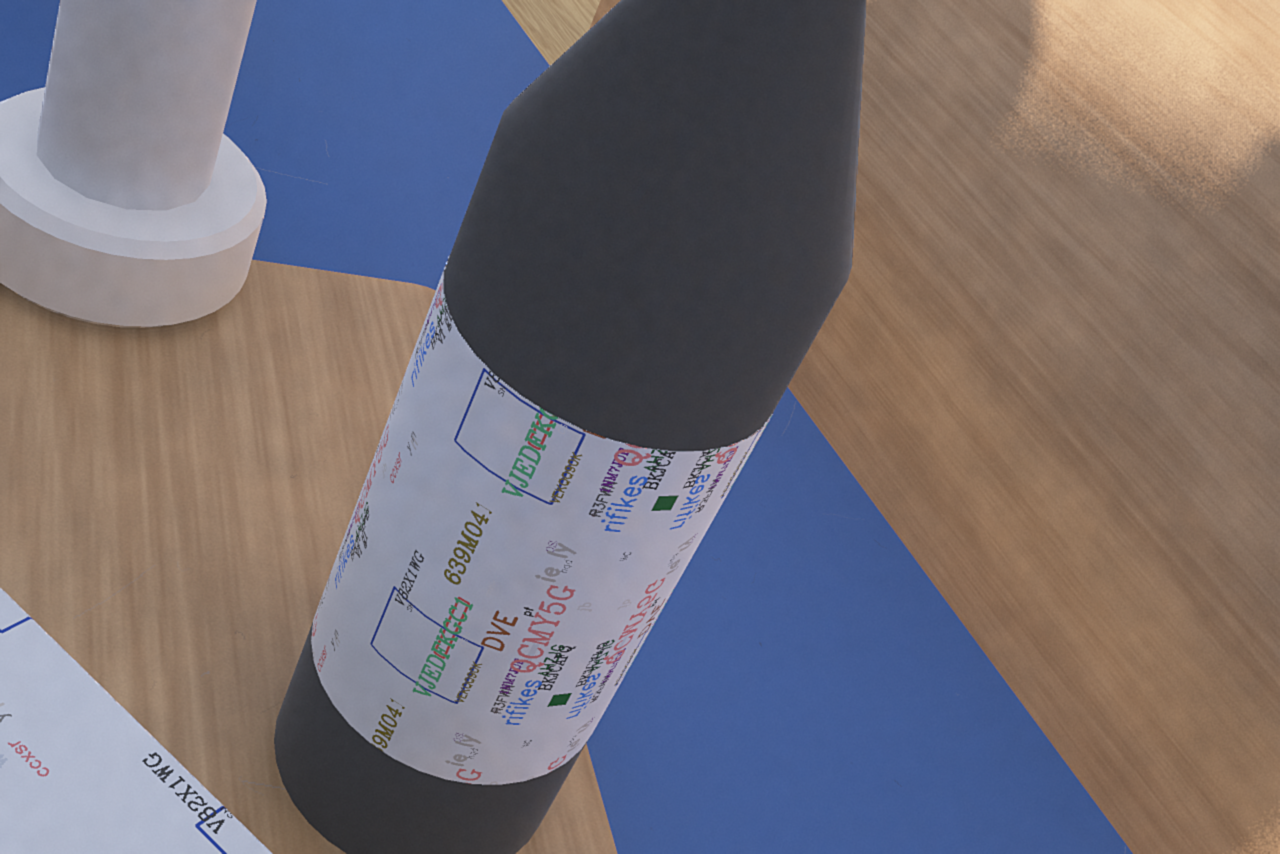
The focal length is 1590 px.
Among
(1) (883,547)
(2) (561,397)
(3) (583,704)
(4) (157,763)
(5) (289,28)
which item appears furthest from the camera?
(5) (289,28)

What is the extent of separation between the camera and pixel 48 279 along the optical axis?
490 mm

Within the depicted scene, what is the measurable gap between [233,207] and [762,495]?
0.209 meters

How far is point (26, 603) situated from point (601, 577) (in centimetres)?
17.3

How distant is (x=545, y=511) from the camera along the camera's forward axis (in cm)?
32.0

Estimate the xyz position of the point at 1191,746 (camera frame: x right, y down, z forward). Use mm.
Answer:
(207, 120, 597)

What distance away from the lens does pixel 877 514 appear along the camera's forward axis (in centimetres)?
59.1

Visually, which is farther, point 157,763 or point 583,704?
point 583,704

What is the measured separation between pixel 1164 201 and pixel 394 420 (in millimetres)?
363

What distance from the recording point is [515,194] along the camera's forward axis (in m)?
0.295

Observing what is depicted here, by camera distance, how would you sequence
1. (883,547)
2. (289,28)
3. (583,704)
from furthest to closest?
(289,28) → (883,547) → (583,704)

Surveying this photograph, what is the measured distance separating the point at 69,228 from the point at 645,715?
0.227 m

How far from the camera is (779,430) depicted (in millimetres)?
608

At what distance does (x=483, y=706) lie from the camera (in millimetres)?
356

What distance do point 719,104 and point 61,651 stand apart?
0.181 metres

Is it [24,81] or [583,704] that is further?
[24,81]

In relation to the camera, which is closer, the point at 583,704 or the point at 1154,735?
the point at 583,704

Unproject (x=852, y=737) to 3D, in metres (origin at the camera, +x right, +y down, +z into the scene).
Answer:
(0.066, 0.097, 0.497)

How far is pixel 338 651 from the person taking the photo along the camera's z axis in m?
0.371

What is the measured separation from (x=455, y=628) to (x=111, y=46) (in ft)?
0.739

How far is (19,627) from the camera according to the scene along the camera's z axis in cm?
33.7

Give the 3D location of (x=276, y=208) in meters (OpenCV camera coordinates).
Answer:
(-0.136, -0.082, 0.593)

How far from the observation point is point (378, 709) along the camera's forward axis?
366 mm
